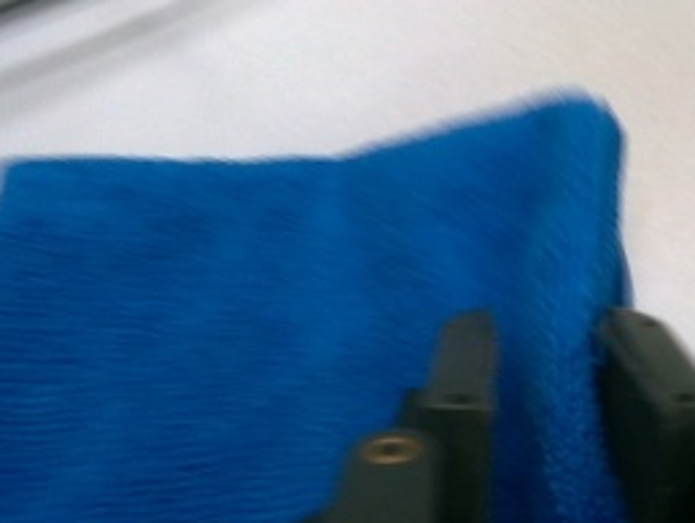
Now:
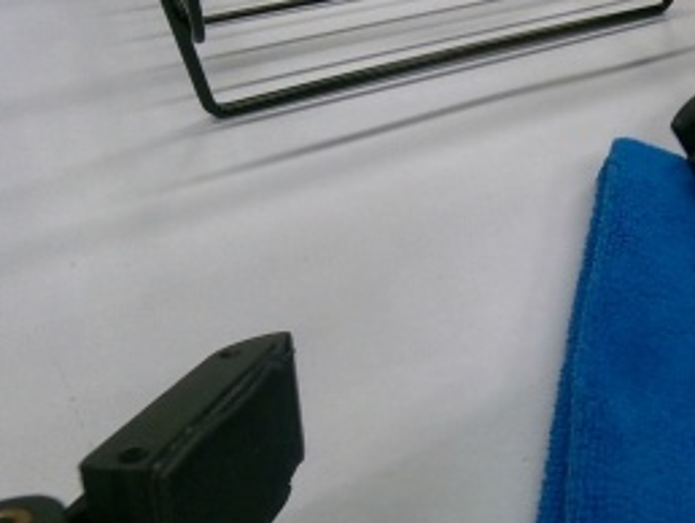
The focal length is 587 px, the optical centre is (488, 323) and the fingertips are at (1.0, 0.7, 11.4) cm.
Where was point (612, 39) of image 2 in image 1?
[95, 5]
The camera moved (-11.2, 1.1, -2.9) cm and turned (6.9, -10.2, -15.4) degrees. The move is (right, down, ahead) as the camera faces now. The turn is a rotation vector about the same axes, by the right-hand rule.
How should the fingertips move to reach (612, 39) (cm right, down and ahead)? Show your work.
In image 1: (95, 5)
Lens distortion: small
Corrected for the turn = (95, 5) rotated by (-6.9, 10.2, 15.4) degrees = (321, 46)
Disparity in x = 321 − 612 = -291 px
Pixels from centre = 321 − 488 = -167 px
Depth = (focal length × move right − pixels from centre × move ahead) ÷ disparity = (587 × (-11.2) − (-167) × (-2.9)) ÷ (-291) = (-6574.4 − 484.3) ÷ (-291) = -7058.7 ÷ (-291) = 24.3 cm
Right of the camera = (x − centre x) × depth ÷ focal length = (612 − 488) × 24.3 ÷ 587 = 5.1 cm
Down from the camera = (y − centre y) × depth ÷ focal length = (39 − 323) × 24.3 ÷ 587 = -11.8 cm
From the fingertips = (right, down, depth) − fingertips = (5.1, -11.8, 24.3) − (1.0, 0.7, 11.4) = (4.1, -12.5, 12.9) cm
Between the fingers? no
